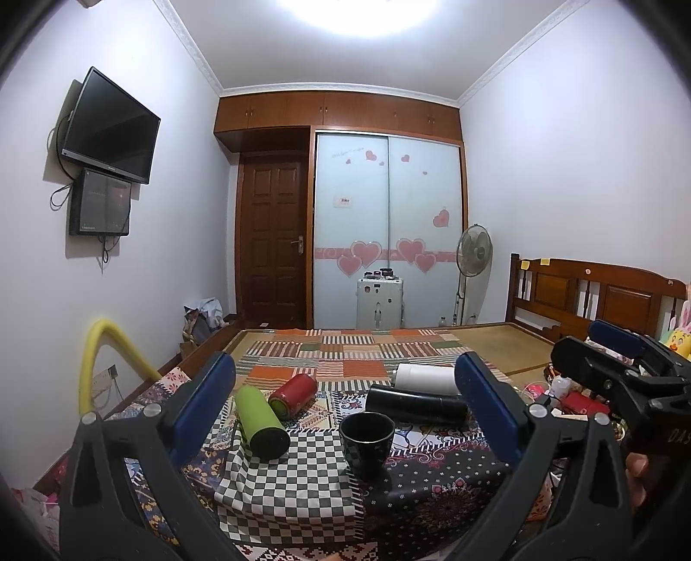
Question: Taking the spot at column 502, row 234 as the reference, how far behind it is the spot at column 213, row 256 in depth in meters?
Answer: 0.66 m

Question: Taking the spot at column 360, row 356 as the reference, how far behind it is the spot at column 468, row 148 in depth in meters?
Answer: 1.02 m

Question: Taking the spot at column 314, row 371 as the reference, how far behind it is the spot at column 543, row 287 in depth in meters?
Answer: 0.30 m

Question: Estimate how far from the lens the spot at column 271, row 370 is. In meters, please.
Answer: 1.05 m

